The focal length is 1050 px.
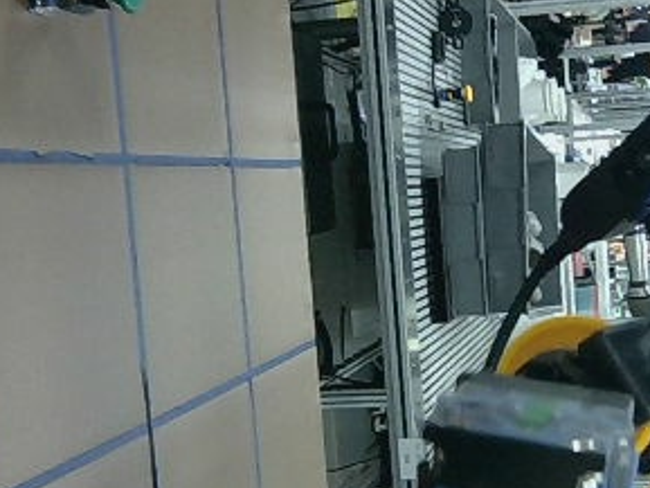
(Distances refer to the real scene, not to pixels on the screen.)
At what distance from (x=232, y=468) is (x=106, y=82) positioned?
42.6cm

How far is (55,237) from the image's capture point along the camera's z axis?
0.834m

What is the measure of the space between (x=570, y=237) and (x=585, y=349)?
4.6cm

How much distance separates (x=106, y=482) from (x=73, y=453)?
5.7 cm

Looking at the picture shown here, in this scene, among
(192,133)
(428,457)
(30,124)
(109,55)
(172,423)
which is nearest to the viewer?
(428,457)

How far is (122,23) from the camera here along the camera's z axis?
94.5 centimetres

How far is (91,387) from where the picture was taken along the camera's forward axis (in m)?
0.866

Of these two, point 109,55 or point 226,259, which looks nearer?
point 109,55

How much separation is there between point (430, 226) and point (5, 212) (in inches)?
52.70

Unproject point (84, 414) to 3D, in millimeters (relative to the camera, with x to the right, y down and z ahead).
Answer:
(-183, 133, 856)

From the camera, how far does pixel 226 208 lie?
1.128m

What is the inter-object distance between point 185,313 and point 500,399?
29.25 inches

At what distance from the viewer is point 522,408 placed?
1.000 ft

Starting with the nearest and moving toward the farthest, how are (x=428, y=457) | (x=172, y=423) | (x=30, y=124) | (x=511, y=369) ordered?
(x=428, y=457) < (x=511, y=369) < (x=30, y=124) < (x=172, y=423)

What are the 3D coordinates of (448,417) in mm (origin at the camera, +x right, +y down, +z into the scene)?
(36, 50, 304)

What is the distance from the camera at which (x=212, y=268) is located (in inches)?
42.95

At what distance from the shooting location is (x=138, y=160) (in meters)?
0.959

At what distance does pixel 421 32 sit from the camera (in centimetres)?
203.9

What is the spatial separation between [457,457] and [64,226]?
599 millimetres

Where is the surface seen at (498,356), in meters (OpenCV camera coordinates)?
(0.059, 0.039, 0.359)

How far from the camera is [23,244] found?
79.6 centimetres

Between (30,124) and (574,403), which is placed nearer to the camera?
(574,403)
